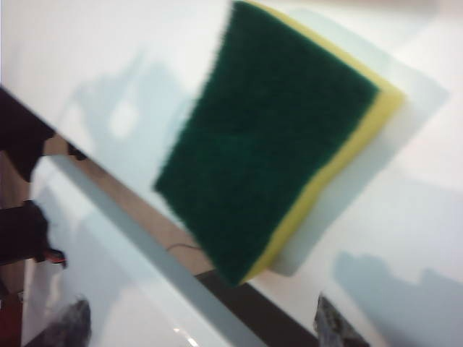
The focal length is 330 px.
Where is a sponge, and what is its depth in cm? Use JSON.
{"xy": [288, 106], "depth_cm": 12.1}
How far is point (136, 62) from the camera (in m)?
0.231
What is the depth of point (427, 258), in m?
0.120
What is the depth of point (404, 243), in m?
0.125
